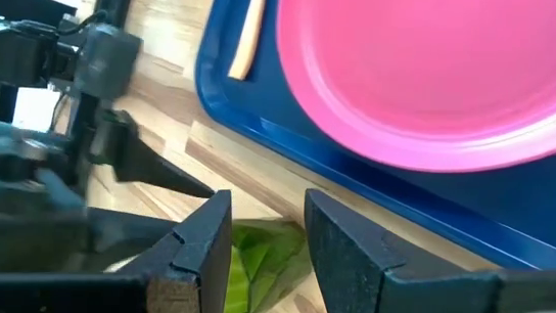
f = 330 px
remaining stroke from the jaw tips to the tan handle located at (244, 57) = 26.8 centimetres
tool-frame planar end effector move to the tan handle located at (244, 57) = left: 0.7 centimetres, up: 2.0 centimetres
